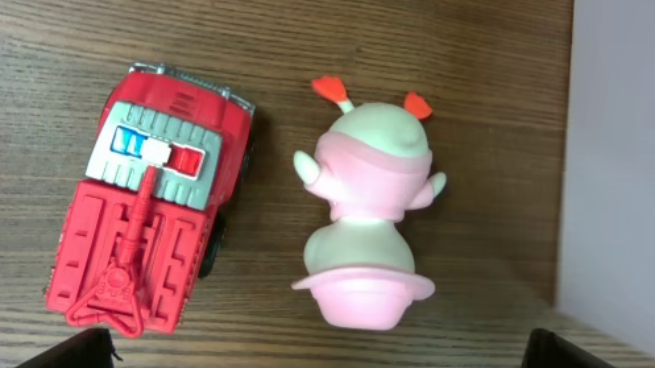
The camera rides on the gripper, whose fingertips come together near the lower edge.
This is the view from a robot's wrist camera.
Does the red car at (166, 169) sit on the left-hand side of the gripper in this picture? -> Yes
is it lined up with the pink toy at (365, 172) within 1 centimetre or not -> No
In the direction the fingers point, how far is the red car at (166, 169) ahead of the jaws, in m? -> 0.061 metres
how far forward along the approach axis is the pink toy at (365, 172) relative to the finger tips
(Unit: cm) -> 10.2 centimetres
